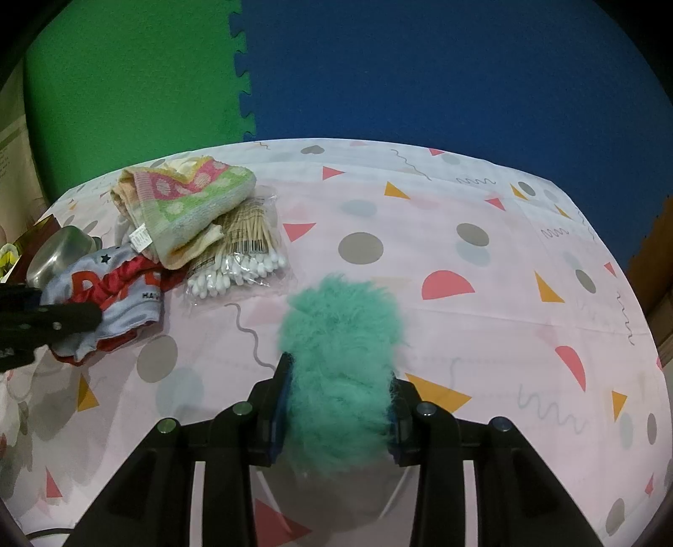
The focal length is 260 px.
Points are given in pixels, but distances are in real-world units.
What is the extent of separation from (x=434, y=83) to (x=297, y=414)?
400 mm

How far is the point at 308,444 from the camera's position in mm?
78

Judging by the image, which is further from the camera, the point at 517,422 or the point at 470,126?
the point at 470,126

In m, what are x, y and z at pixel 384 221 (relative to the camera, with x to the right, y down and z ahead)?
(0.042, -0.055, 0.201)

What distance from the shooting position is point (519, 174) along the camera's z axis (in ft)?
0.978

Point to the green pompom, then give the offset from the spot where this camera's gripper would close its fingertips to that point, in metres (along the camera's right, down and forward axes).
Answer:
(340,336), offset (0.002, -0.017, -0.023)

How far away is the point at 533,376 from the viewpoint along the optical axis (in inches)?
4.43

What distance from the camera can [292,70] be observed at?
26.6 cm

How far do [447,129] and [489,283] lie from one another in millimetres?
275

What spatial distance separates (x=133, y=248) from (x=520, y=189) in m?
0.442

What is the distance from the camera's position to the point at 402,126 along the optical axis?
310 mm

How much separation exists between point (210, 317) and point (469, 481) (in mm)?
166

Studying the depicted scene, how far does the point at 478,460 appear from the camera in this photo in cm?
5.8

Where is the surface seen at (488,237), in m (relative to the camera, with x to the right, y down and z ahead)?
(0.136, -0.046, 0.192)

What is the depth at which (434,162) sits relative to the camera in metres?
0.290

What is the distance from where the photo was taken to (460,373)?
0.119 metres

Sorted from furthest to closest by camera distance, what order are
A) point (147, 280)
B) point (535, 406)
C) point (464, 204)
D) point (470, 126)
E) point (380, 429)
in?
1. point (470, 126)
2. point (464, 204)
3. point (147, 280)
4. point (535, 406)
5. point (380, 429)

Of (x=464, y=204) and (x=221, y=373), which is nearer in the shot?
(x=221, y=373)
